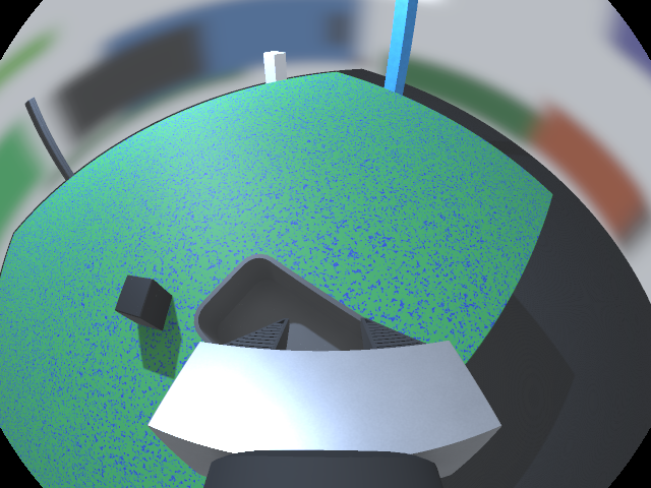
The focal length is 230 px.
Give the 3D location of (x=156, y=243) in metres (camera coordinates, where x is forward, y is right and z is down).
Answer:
(0.349, -0.311, -0.001)

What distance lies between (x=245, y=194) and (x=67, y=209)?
691 millimetres

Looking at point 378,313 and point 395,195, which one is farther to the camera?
point 395,195

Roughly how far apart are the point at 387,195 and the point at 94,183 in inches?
35.28

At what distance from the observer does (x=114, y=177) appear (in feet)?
1.593

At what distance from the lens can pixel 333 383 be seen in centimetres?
6.5

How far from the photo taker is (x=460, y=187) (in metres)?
0.457

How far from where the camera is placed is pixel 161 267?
32.1 cm

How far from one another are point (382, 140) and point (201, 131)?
0.545 metres

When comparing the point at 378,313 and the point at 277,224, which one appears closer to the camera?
the point at 378,313

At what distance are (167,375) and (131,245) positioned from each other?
0.269m

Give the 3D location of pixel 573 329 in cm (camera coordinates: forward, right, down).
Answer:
(102.8, 204.6, 71.0)

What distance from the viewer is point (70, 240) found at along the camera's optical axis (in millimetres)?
345

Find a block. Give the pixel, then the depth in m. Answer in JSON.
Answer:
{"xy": [143, 302], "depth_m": 0.227}

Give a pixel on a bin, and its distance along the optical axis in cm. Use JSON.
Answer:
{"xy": [273, 300], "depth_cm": 29.8}

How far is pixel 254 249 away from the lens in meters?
0.348

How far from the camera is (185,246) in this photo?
34.7 centimetres

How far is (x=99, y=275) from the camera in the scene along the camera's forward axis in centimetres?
30.1
